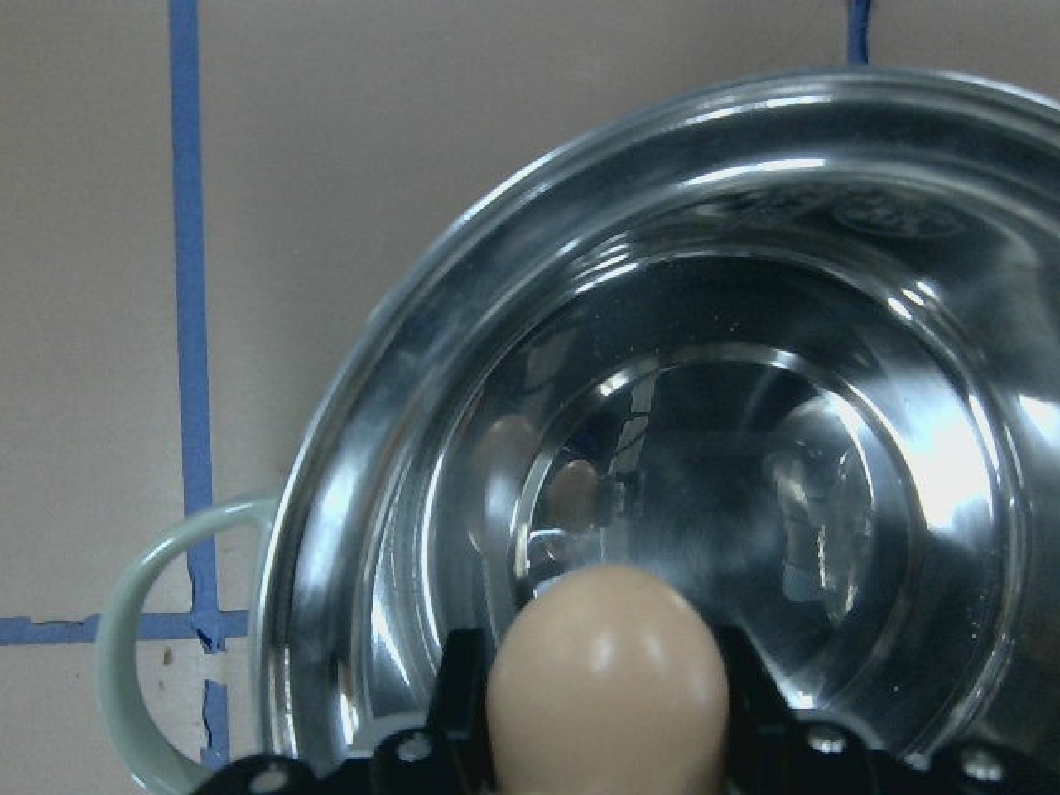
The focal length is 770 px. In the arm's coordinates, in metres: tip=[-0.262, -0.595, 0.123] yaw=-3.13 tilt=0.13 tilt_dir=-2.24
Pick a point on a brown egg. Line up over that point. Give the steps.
Brown egg: pixel (608, 691)
Spot straight below the gripper: (594, 675)
Gap right in the image ≈ -0.001 m
Gap up in the image ≈ 0.005 m, after correcting for the viewing angle (in raw pixels, the point is below the landing spot)
Image right, in the arm's axes = (cos(yaw), sin(yaw)) = (cos(-3.13), sin(-3.13)) = (-1.000, -0.012)
Image up, in the arm's axes = (-sin(yaw), cos(yaw)) = (0.012, -1.000)
Move = gap right × image right + gap up × image up = -0.001 × (-1.000, -0.012) + 0.005 × (0.012, -1.000) = (0.001, -0.005) m
New position = tip + move = (-0.262, -0.595) + (0.001, -0.005) = (-0.261, -0.600) m
Distance to move = √(0.001² + (-0.005)²) = 0.005 m
Lined up to begin with (within 0.02 m)? 0.005 < 0.02, so yes
